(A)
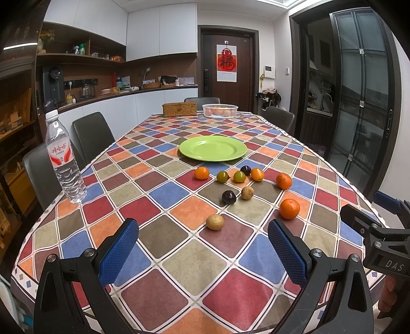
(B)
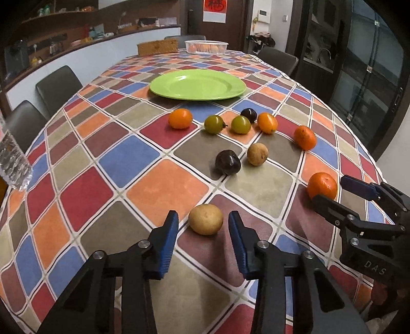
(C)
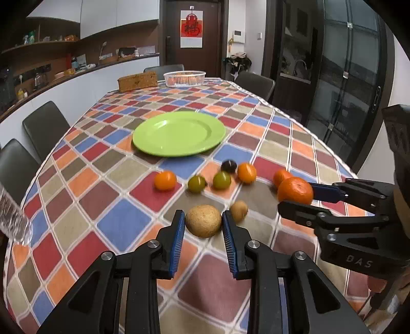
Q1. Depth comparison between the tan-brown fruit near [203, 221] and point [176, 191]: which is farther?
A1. point [176, 191]

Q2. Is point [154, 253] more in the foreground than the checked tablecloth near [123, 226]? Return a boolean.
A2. true

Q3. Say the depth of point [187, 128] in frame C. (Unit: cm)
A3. 38.7 cm

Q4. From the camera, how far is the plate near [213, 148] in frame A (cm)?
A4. 52.6 cm

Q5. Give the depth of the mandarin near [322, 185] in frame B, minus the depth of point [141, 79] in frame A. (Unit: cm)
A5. -184.1 cm

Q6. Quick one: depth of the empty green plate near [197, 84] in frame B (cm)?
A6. 33.5 cm

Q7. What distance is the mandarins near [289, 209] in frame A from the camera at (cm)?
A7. 24.1 cm

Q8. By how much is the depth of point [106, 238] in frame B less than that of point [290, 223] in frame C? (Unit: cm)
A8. 7.8 cm

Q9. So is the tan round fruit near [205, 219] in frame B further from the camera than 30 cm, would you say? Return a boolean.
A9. false

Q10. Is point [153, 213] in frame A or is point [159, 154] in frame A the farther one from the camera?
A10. point [159, 154] in frame A

